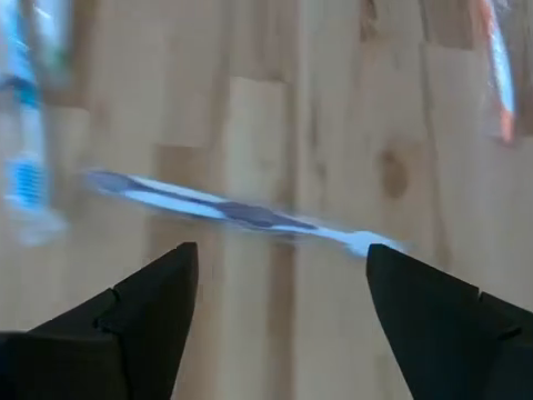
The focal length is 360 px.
### hmm, the toothbrush at [167, 196]... left of my hand or right?
To grasp the toothbrush at [167, 196], the jaws have to slide left.

### Estimate how much forward motion is left before the fingertips draw even with the toothbrush at [167, 196].
Counting only the direction the gripper points, the toothbrush at [167, 196] is ahead of the jaw tips by 10.2 cm.

